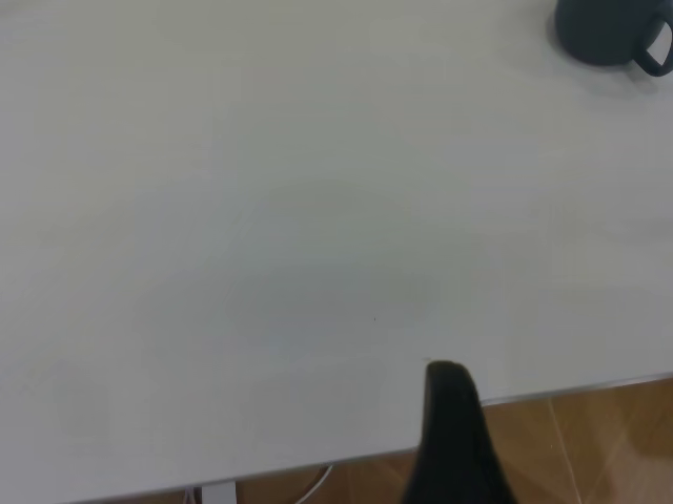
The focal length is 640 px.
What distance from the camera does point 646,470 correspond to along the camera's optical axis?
116.5cm

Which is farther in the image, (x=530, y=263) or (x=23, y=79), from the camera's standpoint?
(x=23, y=79)

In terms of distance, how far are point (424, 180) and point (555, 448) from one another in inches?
33.02

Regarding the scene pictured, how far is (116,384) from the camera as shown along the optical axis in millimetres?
440

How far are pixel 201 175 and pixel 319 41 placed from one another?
0.547ft

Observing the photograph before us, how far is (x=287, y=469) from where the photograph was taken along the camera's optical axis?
0.414m

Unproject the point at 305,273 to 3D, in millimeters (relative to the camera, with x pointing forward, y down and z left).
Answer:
(473, 10, 28)

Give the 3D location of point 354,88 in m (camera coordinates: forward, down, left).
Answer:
(0.547, -0.145, -0.009)

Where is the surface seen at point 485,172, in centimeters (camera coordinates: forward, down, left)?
(50.8, -6.9, -11.1)

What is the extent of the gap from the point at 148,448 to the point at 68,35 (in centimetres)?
38.0

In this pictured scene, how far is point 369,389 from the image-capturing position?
435mm

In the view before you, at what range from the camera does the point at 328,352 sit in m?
0.447

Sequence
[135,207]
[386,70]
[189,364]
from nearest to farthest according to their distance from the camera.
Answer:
[189,364]
[135,207]
[386,70]

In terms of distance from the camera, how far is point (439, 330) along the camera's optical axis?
45.2cm

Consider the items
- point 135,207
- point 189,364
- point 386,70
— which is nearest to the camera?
point 189,364

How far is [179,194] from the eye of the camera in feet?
1.655

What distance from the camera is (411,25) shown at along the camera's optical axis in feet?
1.893

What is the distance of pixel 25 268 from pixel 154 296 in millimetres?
100

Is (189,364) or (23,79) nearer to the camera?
(189,364)

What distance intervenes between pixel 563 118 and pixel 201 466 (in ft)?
1.262

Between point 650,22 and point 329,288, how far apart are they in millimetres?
315

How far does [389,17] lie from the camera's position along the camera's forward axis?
0.582 meters

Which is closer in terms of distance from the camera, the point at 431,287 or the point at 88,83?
the point at 431,287
